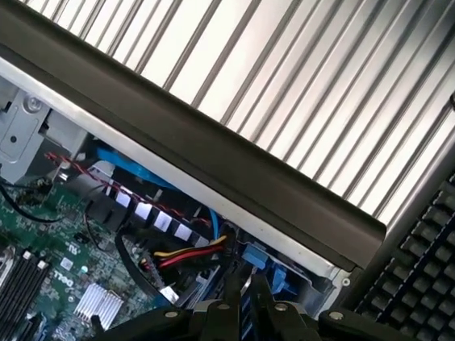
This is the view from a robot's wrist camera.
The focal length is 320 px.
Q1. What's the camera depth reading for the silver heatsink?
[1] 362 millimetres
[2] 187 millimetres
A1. [1]

